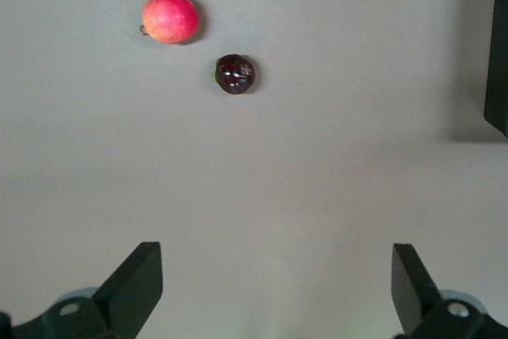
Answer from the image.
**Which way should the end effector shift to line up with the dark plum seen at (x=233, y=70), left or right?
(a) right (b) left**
b

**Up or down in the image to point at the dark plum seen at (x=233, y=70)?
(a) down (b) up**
b

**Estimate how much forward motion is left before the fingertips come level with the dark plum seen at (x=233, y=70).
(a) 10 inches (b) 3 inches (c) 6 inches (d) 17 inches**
d

